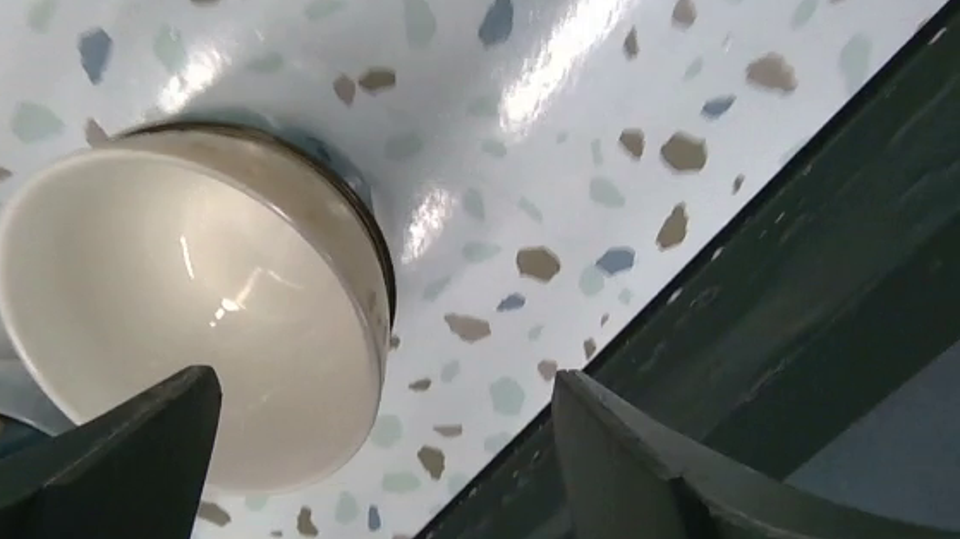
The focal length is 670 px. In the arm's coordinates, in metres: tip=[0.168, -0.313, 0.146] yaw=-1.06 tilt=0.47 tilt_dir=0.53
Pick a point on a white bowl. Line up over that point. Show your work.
White bowl: at (157, 254)
Spot straight below the gripper: (393, 291)
Offset right in the picture ~ -0.092 m
Offset up in the picture ~ -0.010 m, after correcting for the viewing angle (in raw pixels, the point is above the landing spot)
Picture right, in the arm's axes = (cos(yaw), sin(yaw)) = (cos(-1.06), sin(-1.06)) = (0.489, -0.872)
Picture up, in the arm's axes = (-sin(yaw), cos(yaw)) = (0.872, 0.489)
Move = offset right * picture right + offset up * picture up = -0.092 * (0.489, -0.872) + (-0.010) * (0.872, 0.489) = (-0.054, 0.075) m
New position = tip + move = (0.168, -0.313) + (-0.054, 0.075) = (0.114, -0.238) m
Distance to move = sqrt((-0.054)**2 + 0.075**2) = 0.092 m
Lined up to begin with (within 0.02 m)? 0.092 >= 0.02, so no
